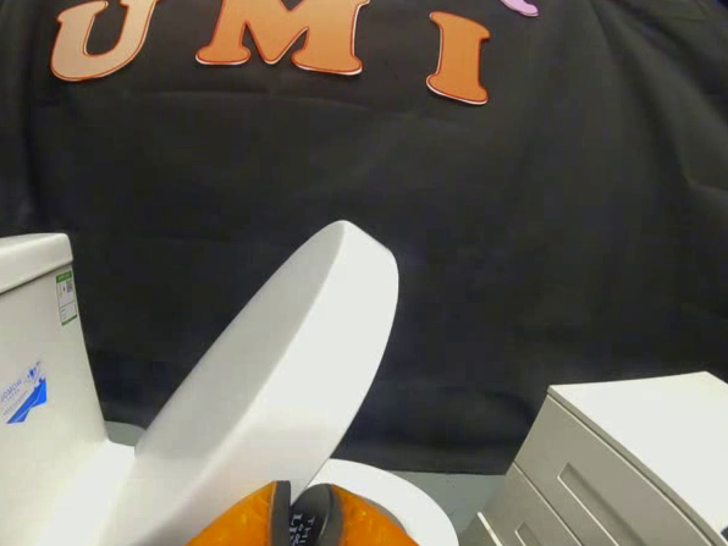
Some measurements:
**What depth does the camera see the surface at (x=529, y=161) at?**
1085 mm

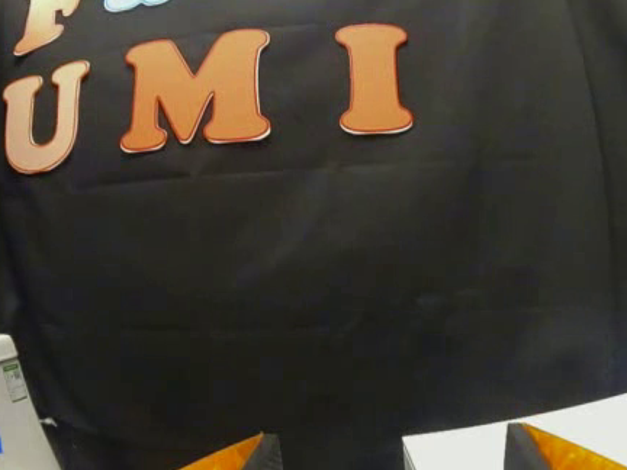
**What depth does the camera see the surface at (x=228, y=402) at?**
1254 mm

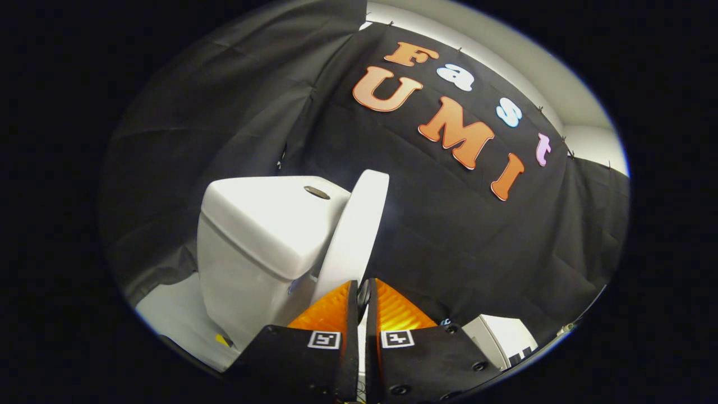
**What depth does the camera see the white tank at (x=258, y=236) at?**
129 mm

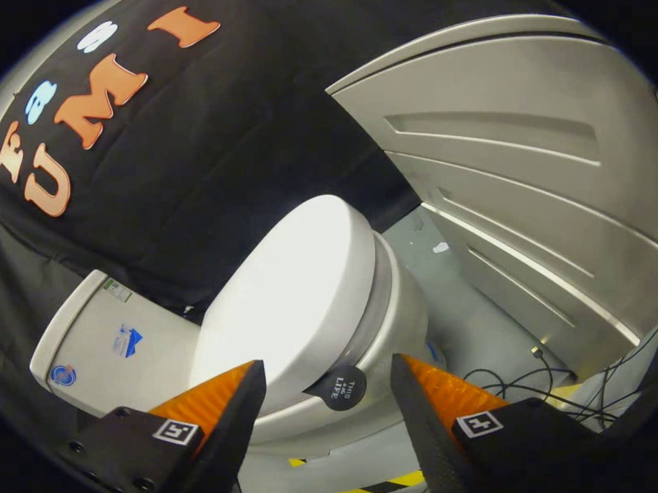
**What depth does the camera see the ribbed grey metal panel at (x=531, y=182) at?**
143 mm

